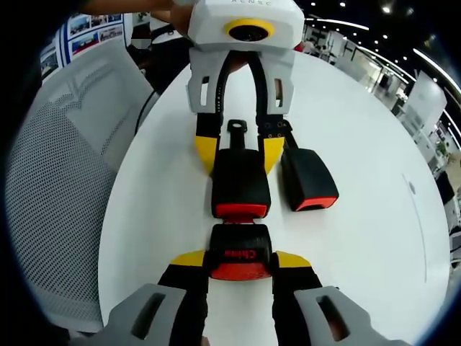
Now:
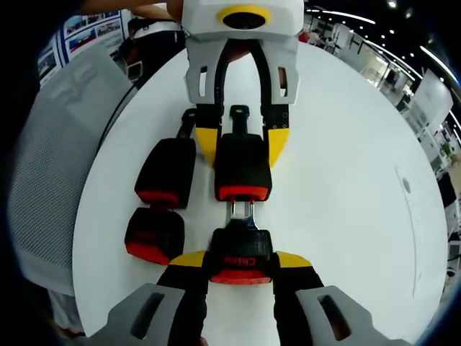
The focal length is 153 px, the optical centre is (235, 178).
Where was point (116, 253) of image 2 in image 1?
hidden
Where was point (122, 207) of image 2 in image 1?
[174, 227]
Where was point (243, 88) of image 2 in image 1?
hidden
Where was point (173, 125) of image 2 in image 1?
hidden
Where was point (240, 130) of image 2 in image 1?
moved
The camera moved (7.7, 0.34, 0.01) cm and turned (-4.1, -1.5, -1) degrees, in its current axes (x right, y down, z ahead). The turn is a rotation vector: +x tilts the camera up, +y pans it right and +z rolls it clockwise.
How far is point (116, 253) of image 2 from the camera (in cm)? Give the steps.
Same point in image 1: hidden, so can't triangulate
Depth ≈ 11.6 cm
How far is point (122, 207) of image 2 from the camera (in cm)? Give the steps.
Same point in image 1: (174, 227)
Lens distortion: too large to triangulate
Depth ≈ 14.3 cm
